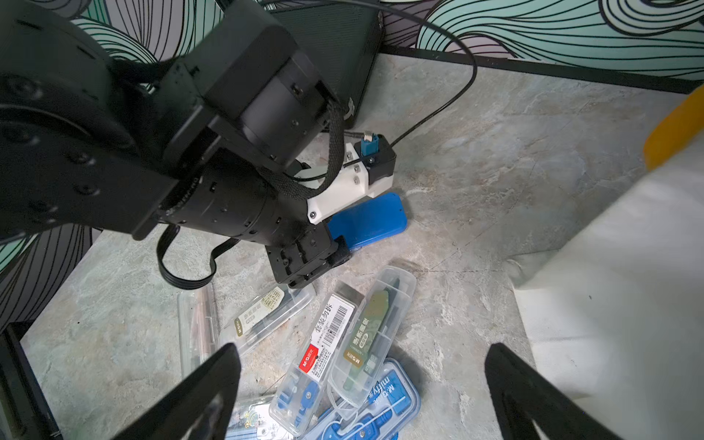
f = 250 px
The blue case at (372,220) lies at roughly 0.310 meters from the camera.
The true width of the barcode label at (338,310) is 0.030 meters.
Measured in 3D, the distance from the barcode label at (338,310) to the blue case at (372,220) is 0.107 meters.
